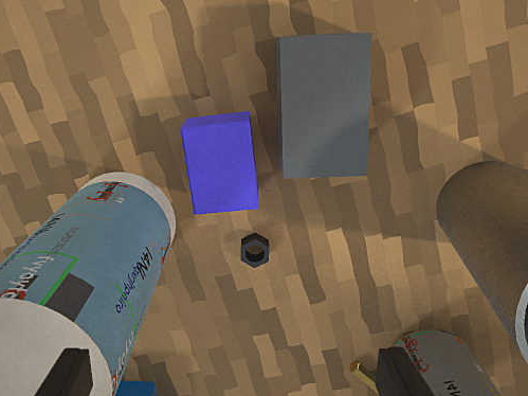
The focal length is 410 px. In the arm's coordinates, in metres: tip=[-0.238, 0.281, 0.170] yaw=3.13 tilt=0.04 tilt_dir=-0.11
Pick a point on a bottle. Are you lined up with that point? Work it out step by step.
Bottle: pixel (54, 309)
Going straight down, the gripper lands at: (243, 184)
Offset right in the picture ≈ -0.055 m
Offset up in the picture ≈ -0.008 m
Picture right, in the arm's axes = (cos(yaw), sin(yaw)) = (cos(3.13), sin(3.13)) = (-1.000, 0.012)
Picture up, in the arm's axes = (-sin(yaw), cos(yaw)) = (-0.012, -1.000)
Move = offset right · picture right + offset up · picture up = -0.055 · (-1.000, 0.012) + (-0.008) · (-0.012, -1.000) = (0.055, 0.007) m
Goal = tip + move = (-0.238, 0.281) + (0.055, 0.007) = (-0.183, 0.288) m
Length of the move = √(0.055² + 0.007²) = 0.055 m
Lined up (within 0.02 m)? 0.055 ≥ 0.02, so no
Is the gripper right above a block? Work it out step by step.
Block: pixel (220, 162)
Going straight down, the gripper lands at: (243, 184)
Offset right in the picture ≈ -0.011 m
Offset up in the picture ≈ 0.011 m
Picture right, in the arm's axes = (cos(yaw), sin(yaw)) = (cos(3.13), sin(3.13)) = (-1.000, 0.012)
Picture up, in the arm's axes = (-sin(yaw), cos(yaw)) = (-0.012, -1.000)
Move = offset right · picture right + offset up · picture up = -0.011 · (-1.000, 0.012) + 0.011 · (-0.012, -1.000) = (0.011, -0.011) m
Goal = tip + move = (-0.238, 0.281) + (0.011, -0.011) = (-0.227, 0.270) m
Length of the move = √(0.011² + (-0.011)²) = 0.016 m
Lined up (within 0.02 m)? 0.016 < 0.02, so yes
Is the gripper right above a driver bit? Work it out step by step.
Driver bit: pixel (363, 375)
Going straight down, the gripper lands at: (243, 184)
Offset right in the picture ≈ 0.075 m
Offset up in the picture ≈ -0.133 m
Picture right, in the arm's axes = (cos(yaw), sin(yaw)) = (cos(3.13), sin(3.13)) = (-1.000, 0.012)
Picture up, in the arm's axes = (-sin(yaw), cos(yaw)) = (-0.012, -1.000)
Move = offset right · picture right + offset up · picture up = 0.075 · (-1.000, 0.012) + (-0.133) · (-0.012, -1.000) = (-0.073, 0.134) m
Goal = tip + move = (-0.238, 0.281) + (-0.073, 0.134) = (-0.311, 0.415) m
Length of the move = √((-0.073)² + 0.134²) = 0.153 m
Lined up (within 0.02 m)? 0.153 ≥ 0.02, so no
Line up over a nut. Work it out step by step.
Nut: pixel (254, 258)
Going straight down, the gripper lands at: (243, 184)
Offset right in the picture ≈ 0.007 m
Offset up in the picture ≈ -0.055 m
Picture right, in the arm's axes = (cos(yaw), sin(yaw)) = (cos(3.13), sin(3.13)) = (-1.000, 0.012)
Picture up, in the arm's axes = (-sin(yaw), cos(yaw)) = (-0.012, -1.000)
Move = offset right · picture right + offset up · picture up = 0.007 · (-1.000, 0.012) + (-0.055) · (-0.012, -1.000) = (-0.006, 0.055) m
Goal = tip + move = (-0.238, 0.281) + (-0.006, 0.055) = (-0.244, 0.336) m
Length of the move = √((-0.006)² + 0.055²) = 0.055 m
Lined up before the move (within 0.02 m)? 0.055 ≥ 0.02, so no
